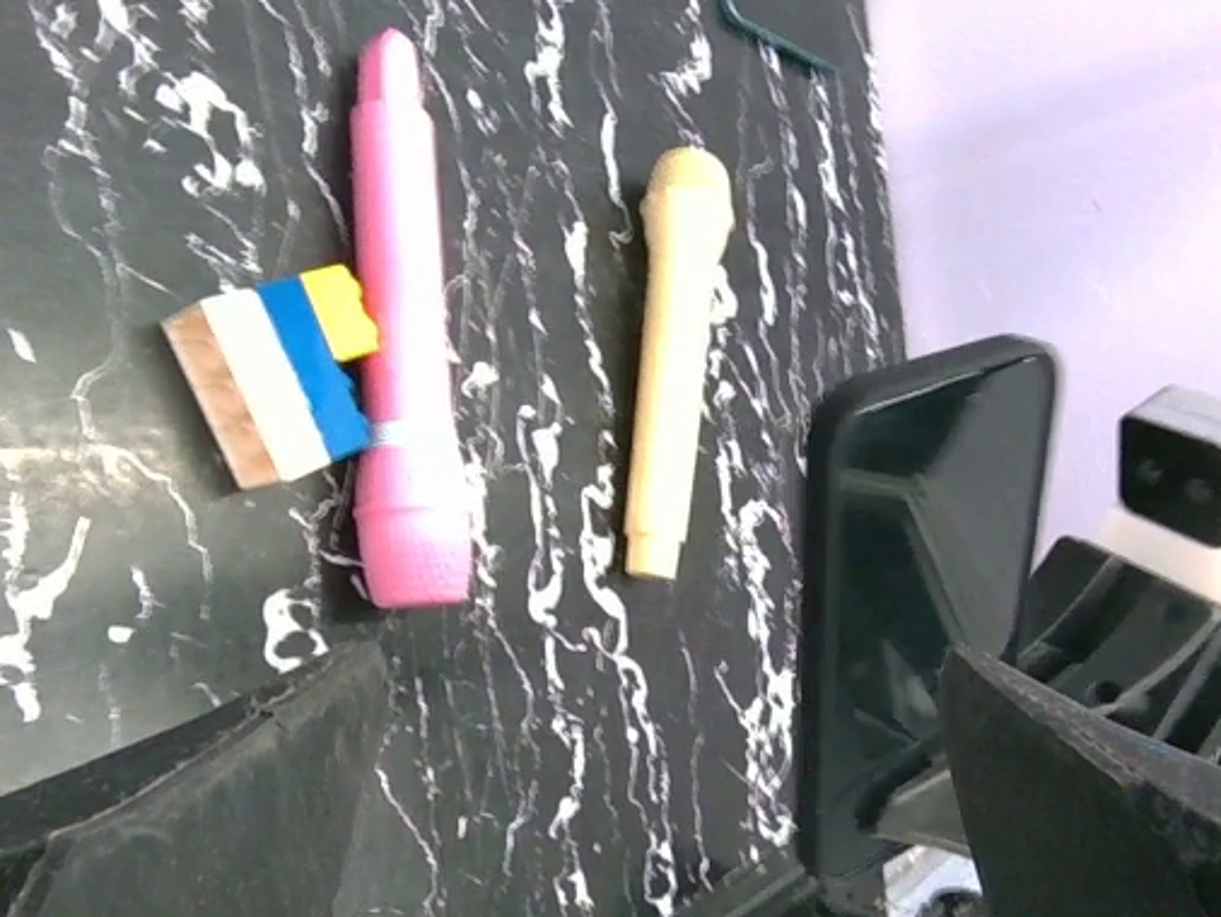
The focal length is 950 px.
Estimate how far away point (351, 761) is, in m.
0.137
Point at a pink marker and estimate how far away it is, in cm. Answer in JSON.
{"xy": [401, 326], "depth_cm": 36.3}
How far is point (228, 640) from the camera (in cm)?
33.6
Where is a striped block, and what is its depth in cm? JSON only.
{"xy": [276, 382], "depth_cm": 32.3}
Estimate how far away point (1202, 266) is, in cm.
66.9
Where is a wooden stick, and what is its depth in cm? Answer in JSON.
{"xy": [672, 355], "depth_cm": 49.5}
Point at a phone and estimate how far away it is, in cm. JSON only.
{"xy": [920, 570], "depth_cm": 22.8}
